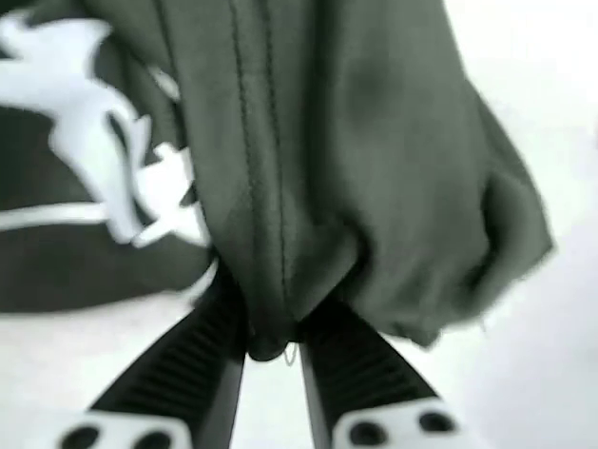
- Which of the spot at pixel (13, 391) and the spot at pixel (170, 404) is at the front, depth-wise?
a) the spot at pixel (170, 404)
b) the spot at pixel (13, 391)
- a) the spot at pixel (170, 404)
- Which of the spot at pixel (565, 356) and the spot at pixel (479, 49) is at the front, depth-wise?
a) the spot at pixel (565, 356)
b) the spot at pixel (479, 49)
- b) the spot at pixel (479, 49)
- Which of the spot at pixel (149, 423) and the spot at pixel (564, 289) is at the front, depth-wise?
a) the spot at pixel (149, 423)
b) the spot at pixel (564, 289)
- a) the spot at pixel (149, 423)
- What's the as-the-crow-flies distance from the spot at pixel (170, 404) to the spot at pixel (13, 391)?
a) 0.357 meters
b) 0.168 meters
- b) 0.168 meters
- Estimate depth: the spot at pixel (584, 265).
a) 0.172 meters
b) 0.707 meters
c) 0.348 meters
- a) 0.172 meters
- Estimate the distance that separates the spot at pixel (564, 289) and the spot at pixel (565, 356).
a) 0.036 meters
b) 0.066 meters
- a) 0.036 meters
- How far is the spot at pixel (584, 265) from the spot at pixel (149, 423)?
a) 0.293 meters
b) 0.171 meters
- b) 0.171 meters
